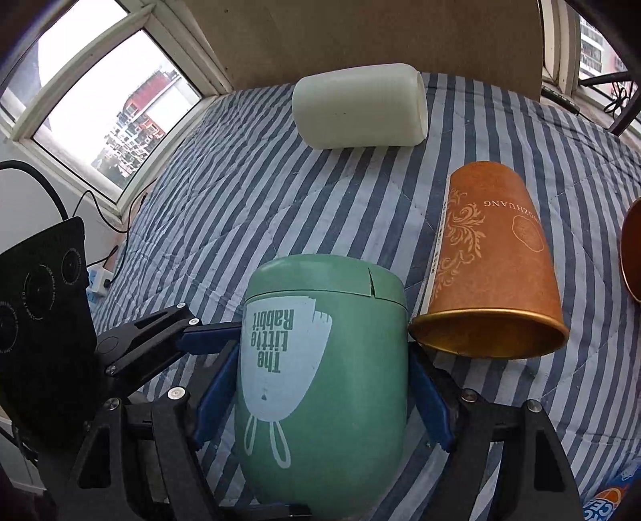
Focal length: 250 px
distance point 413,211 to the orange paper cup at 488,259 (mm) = 92
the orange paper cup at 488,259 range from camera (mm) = 74
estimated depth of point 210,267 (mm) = 210
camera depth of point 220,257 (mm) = 209
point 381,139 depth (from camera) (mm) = 172
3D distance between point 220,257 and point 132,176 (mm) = 466
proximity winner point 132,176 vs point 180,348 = point 180,348
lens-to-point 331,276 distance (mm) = 86
